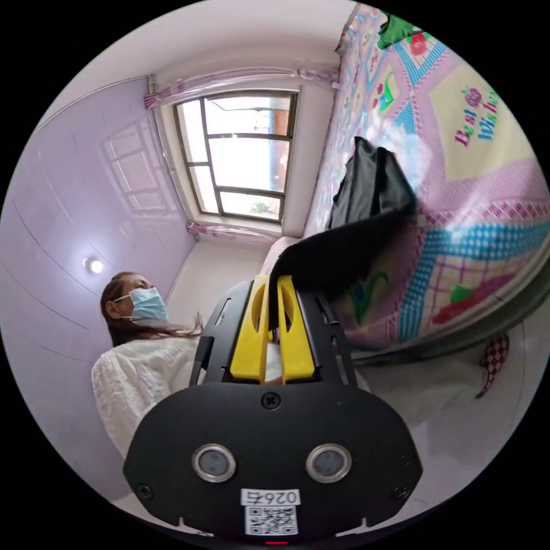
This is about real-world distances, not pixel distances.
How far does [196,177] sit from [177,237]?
1142 millimetres

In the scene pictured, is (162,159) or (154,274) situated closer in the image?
(162,159)

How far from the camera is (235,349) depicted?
0.069 meters

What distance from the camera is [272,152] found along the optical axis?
74.69 inches

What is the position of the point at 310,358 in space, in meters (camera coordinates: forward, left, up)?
(0.064, -0.016, -0.035)

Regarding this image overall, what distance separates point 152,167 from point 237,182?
1.399m

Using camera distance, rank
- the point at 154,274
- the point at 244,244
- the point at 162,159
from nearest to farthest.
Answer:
the point at 162,159
the point at 154,274
the point at 244,244

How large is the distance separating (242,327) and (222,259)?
3.102 metres

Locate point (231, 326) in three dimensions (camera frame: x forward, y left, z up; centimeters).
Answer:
(7.7, 2.1, -2.4)

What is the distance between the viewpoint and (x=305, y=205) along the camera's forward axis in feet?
7.402

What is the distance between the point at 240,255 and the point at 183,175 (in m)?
1.808

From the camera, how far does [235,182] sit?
2374 mm

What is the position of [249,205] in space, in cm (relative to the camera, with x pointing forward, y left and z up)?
(273.1, 45.0, 133.4)

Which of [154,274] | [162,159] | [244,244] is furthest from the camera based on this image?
[244,244]

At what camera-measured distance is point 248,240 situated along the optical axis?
2.967 m

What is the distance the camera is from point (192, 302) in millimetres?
2635

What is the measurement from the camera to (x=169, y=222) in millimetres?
2348

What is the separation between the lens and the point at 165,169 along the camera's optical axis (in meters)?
1.852

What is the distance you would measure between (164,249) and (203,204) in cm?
114.8

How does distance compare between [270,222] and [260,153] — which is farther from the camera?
[270,222]

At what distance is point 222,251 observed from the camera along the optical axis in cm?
307.1

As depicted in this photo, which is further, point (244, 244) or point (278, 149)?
point (244, 244)

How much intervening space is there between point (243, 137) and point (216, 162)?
613mm
